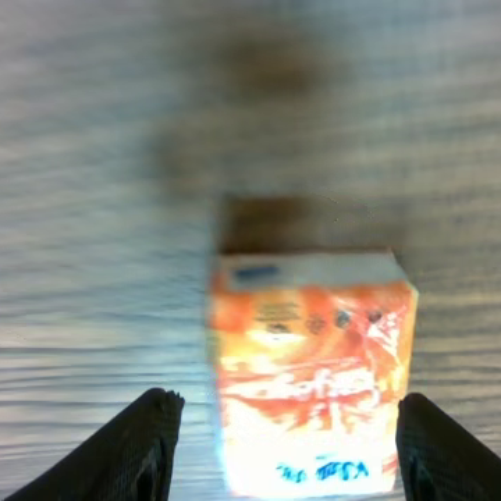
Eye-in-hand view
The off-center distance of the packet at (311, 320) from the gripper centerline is 0.005 meters to the right.
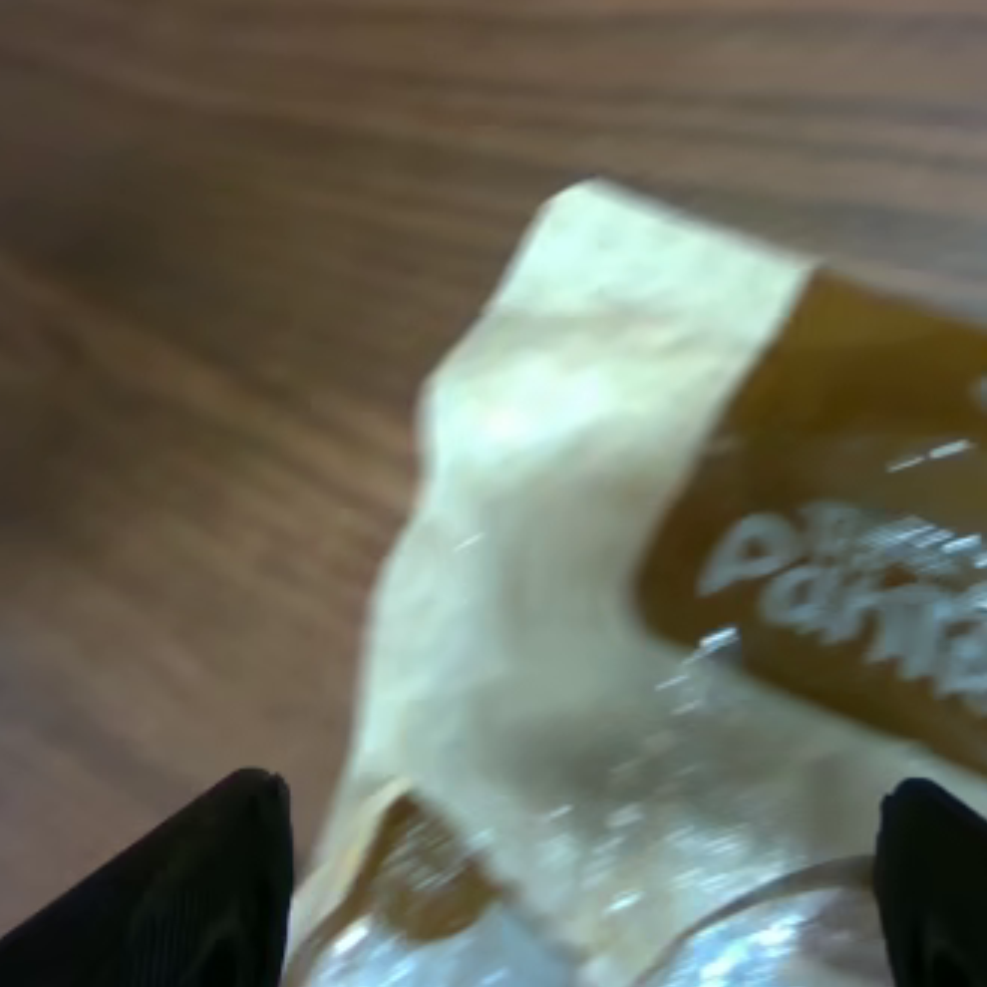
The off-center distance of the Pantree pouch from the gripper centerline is 0.033 meters to the right.
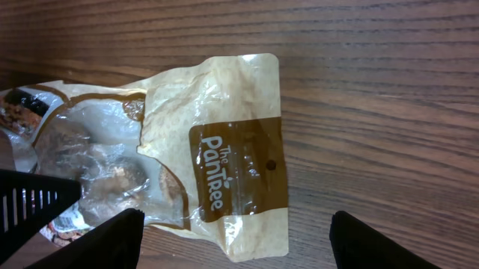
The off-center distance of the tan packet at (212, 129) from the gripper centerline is 0.017 meters to the left.
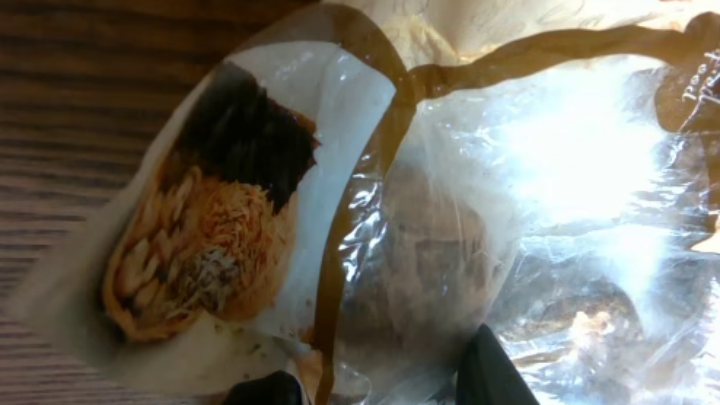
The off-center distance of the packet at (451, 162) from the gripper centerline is 0.015 meters to the right.
